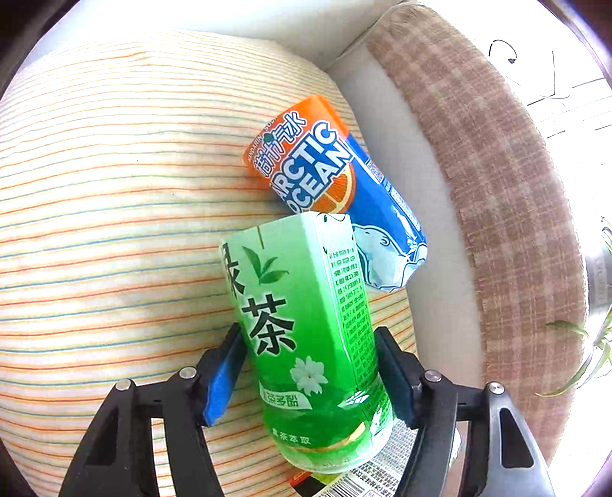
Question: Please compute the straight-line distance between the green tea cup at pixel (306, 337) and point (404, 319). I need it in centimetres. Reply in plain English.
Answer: A string stretched from the green tea cup at pixel (306, 337) to point (404, 319) would measure 17.1 cm.

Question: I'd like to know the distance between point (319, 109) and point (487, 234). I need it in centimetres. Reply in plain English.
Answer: From point (319, 109) to point (487, 234) it is 20.2 cm.

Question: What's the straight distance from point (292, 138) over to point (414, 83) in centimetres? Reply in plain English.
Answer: A string stretched from point (292, 138) to point (414, 83) would measure 23.6 cm.

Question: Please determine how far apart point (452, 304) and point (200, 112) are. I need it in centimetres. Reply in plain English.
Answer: The straight-line distance between point (452, 304) and point (200, 112) is 30.9 cm.

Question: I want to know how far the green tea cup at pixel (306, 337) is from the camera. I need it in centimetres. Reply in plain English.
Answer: The distance between the camera and the green tea cup at pixel (306, 337) comes out to 7.8 cm.

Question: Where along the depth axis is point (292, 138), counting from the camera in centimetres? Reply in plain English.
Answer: From where the picture was taken, point (292, 138) is about 10.7 cm away.

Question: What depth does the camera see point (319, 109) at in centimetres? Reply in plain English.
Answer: Along the camera's viewing axis, point (319, 109) is 10.4 cm out.

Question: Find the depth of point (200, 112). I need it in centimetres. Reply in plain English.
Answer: Looking through the camera, point (200, 112) is about 13.7 cm away.

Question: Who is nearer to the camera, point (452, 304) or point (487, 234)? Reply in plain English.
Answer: Of point (452, 304) and point (487, 234), the one in front from the camera's view is point (487, 234).

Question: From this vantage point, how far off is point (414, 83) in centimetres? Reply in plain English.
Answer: The distance between the camera and point (414, 83) comes out to 20.5 cm.

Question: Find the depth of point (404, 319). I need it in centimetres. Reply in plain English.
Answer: From where the picture was taken, point (404, 319) is about 21.7 cm away.

